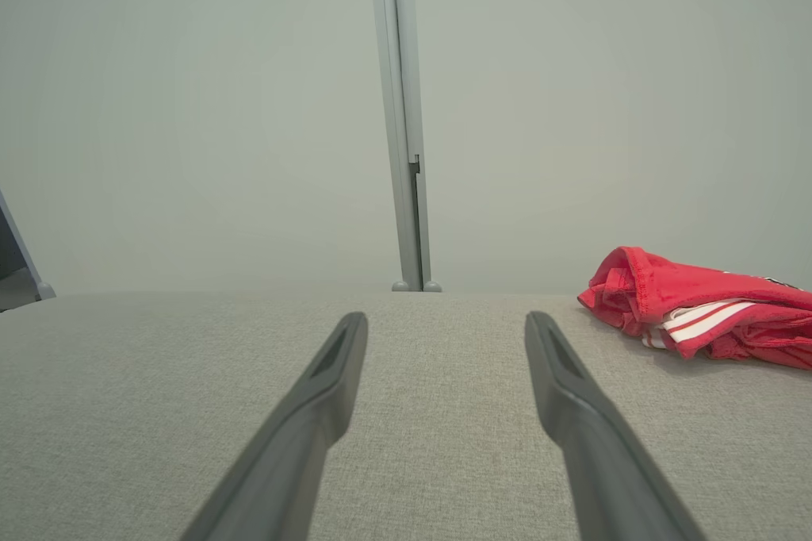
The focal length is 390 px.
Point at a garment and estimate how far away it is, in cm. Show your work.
Location: (694, 308)
Edges: (729, 357), (748, 276)
Apparent size = √((748 - 729)² + (357 - 276)²) = 83 px
Actual size ≈ 7.2 cm
Depth = focal length · actual size / apparent size = 390 · 7.2 / 83 = 33.8 cm
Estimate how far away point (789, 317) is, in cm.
30.7
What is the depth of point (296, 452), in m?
0.067
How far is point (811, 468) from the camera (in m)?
0.231
